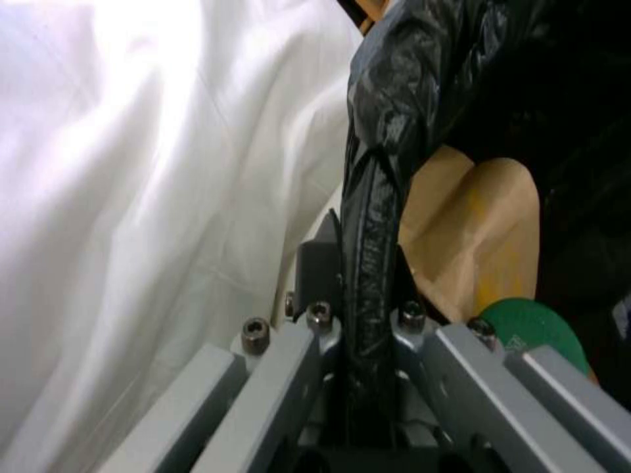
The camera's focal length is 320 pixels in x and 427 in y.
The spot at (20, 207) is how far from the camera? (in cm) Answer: About 10.8 cm
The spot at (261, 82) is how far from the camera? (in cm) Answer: About 19.6 cm
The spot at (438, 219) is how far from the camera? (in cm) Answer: About 15.8 cm
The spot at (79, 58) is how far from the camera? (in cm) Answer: About 13.5 cm
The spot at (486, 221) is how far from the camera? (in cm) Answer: About 14.9 cm
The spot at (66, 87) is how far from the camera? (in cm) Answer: About 12.8 cm
